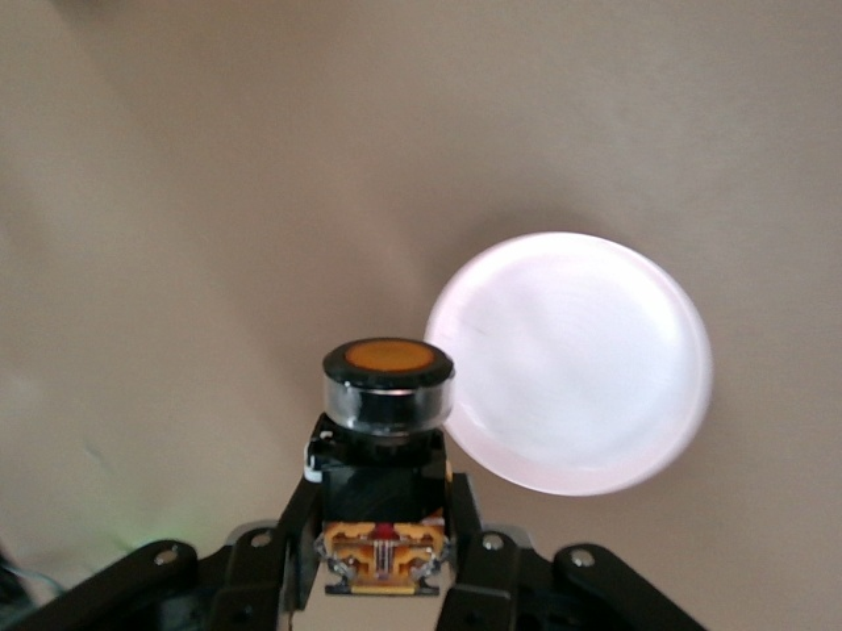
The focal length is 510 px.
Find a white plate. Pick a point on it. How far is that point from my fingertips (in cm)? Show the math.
Where the fingertips would meet: at (390, 502), depth: about 16.4 cm
White plate: at (576, 345), depth: about 34.4 cm
Forward = object depth - fingertip depth = 34.4 - 16.4 = 18.0 cm
Right of the fingertips: about 11.4 cm
Down from the fingertips: about -4.1 cm
Straight-line distance = sqrt(forward^2 + right^2 + down^2) = sqrt(18.0^2 + 11.4^2 + (-4.1)^2) = 21.7 cm
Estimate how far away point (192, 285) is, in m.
0.449
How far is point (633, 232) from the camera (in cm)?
32.4
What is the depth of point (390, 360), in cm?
14.5
